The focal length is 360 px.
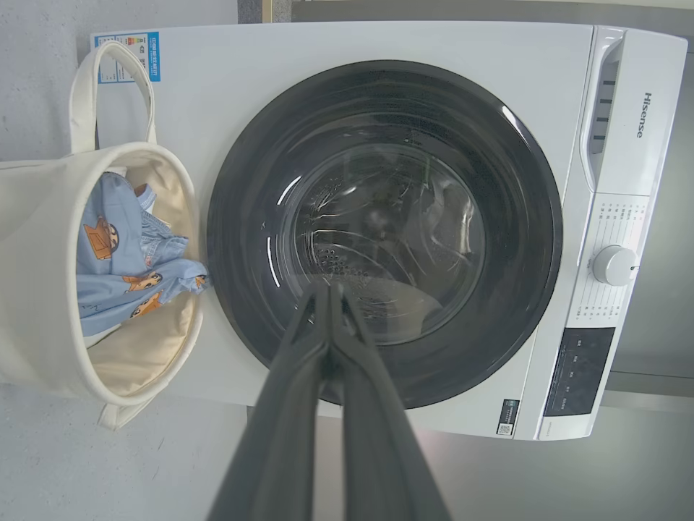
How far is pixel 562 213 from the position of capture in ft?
1.476

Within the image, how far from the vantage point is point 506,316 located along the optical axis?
491 mm

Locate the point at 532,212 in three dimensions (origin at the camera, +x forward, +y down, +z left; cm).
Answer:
(45.7, -6.1, -23.8)

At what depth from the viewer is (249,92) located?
490 millimetres

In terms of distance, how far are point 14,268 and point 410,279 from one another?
477mm

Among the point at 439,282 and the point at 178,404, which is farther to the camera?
the point at 178,404

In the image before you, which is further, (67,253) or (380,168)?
(380,168)

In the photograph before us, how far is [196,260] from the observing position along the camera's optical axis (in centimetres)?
54.0

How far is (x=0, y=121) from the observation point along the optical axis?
1.357 feet

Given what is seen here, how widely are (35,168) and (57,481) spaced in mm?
510

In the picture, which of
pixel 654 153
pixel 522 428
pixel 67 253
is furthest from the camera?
pixel 522 428

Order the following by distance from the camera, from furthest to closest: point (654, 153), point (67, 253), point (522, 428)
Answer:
point (522, 428) → point (654, 153) → point (67, 253)

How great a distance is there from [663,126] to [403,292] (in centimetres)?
40.7

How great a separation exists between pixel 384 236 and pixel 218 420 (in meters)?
0.937

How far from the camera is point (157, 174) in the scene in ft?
1.579

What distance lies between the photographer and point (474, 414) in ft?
1.869

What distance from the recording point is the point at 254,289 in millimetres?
526

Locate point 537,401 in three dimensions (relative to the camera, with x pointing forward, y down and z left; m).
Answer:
(0.554, 0.218, -0.294)

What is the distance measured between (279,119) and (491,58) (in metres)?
0.283

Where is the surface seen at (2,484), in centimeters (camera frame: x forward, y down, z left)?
(44.6, 30.4, 46.5)

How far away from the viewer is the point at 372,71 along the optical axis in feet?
1.471

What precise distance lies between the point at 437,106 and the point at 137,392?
512 millimetres
